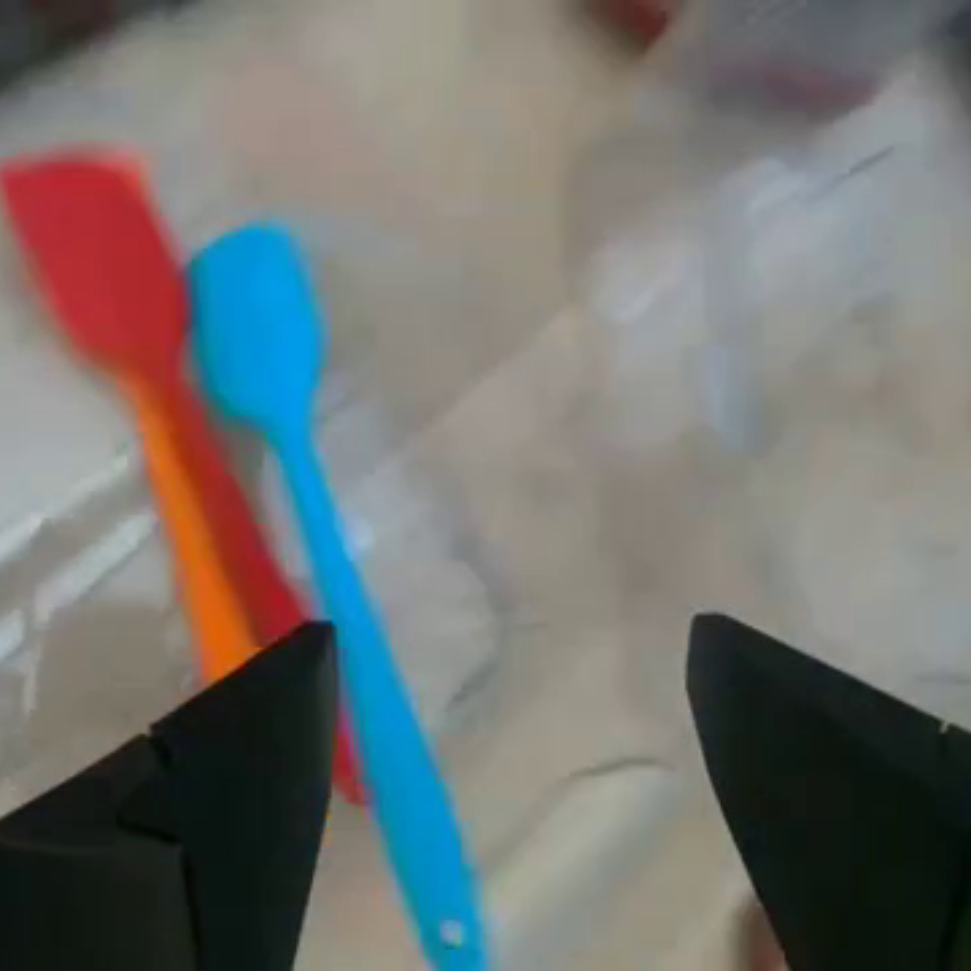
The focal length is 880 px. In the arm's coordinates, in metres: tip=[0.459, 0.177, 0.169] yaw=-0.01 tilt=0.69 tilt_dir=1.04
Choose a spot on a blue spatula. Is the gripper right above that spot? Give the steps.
Blue spatula: pixel (298, 486)
Spot straight below the gripper: (252, 679)
Error right in the picture ≈ 0.001 m
Error up in the picture ≈ 0.048 m
Picture right, in the arm's axes = (cos(yaw), sin(yaw)) = (cos(-0.01), sin(-0.01)) = (1.000, -0.010)
Picture up, in the arm's axes = (-sin(yaw), cos(yaw)) = (0.010, 1.000)
Move = error right × picture right + error up × picture up = 0.001 × (1.000, -0.010) + 0.048 × (0.010, 1.000) = (0.001, 0.048) m
Target = tip + move = (0.459, 0.177) + (0.001, 0.048) = (0.460, 0.225) m
Length of the move = √(0.001² + 0.048²) = 0.048 m
Lined up (within 0.02 m)? 0.048 ≥ 0.02, so no
